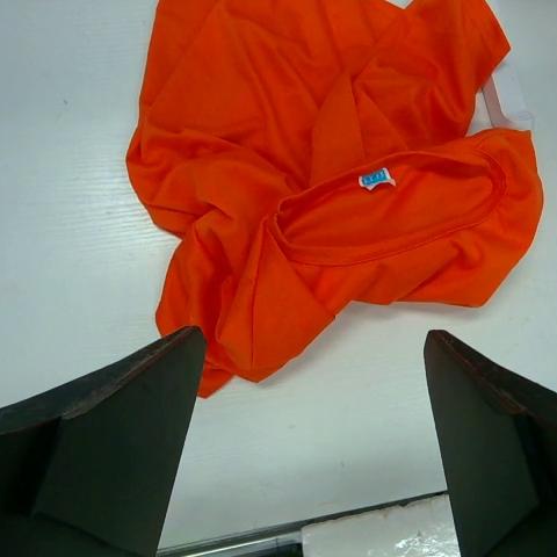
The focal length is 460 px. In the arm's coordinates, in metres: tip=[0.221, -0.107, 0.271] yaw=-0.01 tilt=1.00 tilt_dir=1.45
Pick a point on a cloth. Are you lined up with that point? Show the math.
Cloth: at (277, 103)
Spot straight below the gripper: (277, 335)
Offset right in the image ≈ 0.000 m
Offset up in the image ≈ 0.207 m
Image right, in the arm's axes = (cos(yaw), sin(yaw)) = (cos(-0.01), sin(-0.01)) = (1.000, -0.010)
Image up, in the arm's axes = (-sin(yaw), cos(yaw)) = (0.010, 1.000)
Move = offset right × image right + offset up × image up = 0.000 × (1.000, -0.010) + 0.207 × (0.010, 1.000) = (0.002, 0.207) m
New position = tip + move = (0.221, -0.107) + (0.002, 0.207) = (0.223, 0.100) m
Length of the move = √(0.002² + 0.207²) = 0.207 m
Lined up (within 0.02 m)? 0.207 ≥ 0.02, so no
